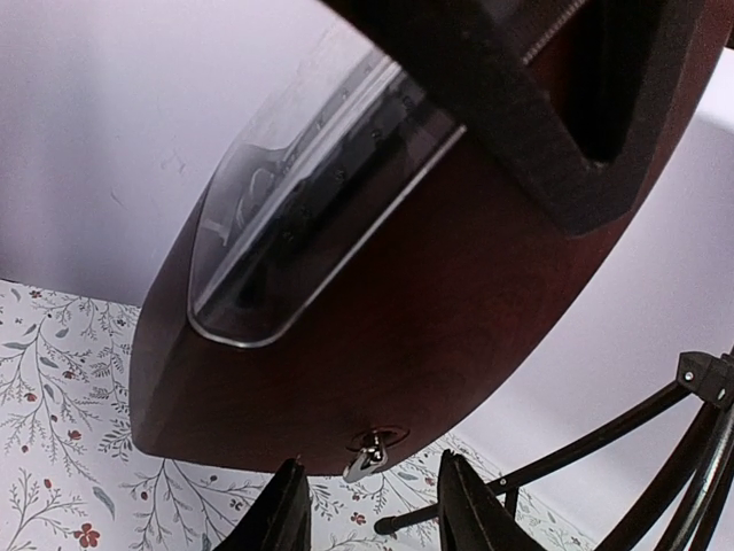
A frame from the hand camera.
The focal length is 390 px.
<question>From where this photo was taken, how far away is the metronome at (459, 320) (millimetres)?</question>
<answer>77 millimetres</answer>
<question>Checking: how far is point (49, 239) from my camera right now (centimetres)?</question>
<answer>42.6 centimetres</answer>
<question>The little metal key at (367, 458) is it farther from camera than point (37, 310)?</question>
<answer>no</answer>
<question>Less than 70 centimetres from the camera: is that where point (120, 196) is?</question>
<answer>yes</answer>
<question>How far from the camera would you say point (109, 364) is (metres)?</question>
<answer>0.351 metres</answer>
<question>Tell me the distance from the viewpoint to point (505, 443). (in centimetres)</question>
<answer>59.8 centimetres</answer>
